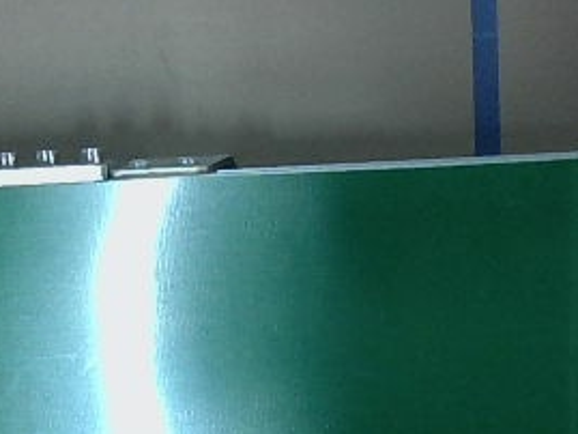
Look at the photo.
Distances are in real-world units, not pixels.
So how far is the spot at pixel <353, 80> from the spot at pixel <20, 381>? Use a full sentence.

From the spot at pixel <353, 80> to the spot at pixel <20, 381> it is 0.168 metres.

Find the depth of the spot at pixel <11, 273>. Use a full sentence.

The camera sees the spot at pixel <11, 273> at a depth of 0.334 metres.

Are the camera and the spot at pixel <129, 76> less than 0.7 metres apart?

Yes

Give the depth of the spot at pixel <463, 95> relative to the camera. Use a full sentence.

From the viewpoint of this photo, the spot at pixel <463, 95> is 0.389 metres away.

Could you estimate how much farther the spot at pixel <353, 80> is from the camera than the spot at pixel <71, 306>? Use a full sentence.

Relative to the camera, the spot at pixel <353, 80> is deeper than the spot at pixel <71, 306> by 0.056 metres.

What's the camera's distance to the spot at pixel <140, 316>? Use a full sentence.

The estimated depth of the spot at pixel <140, 316> from the camera is 0.334 metres.

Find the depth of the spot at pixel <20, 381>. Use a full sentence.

In camera coordinates, the spot at pixel <20, 381> has a depth of 0.337 metres.

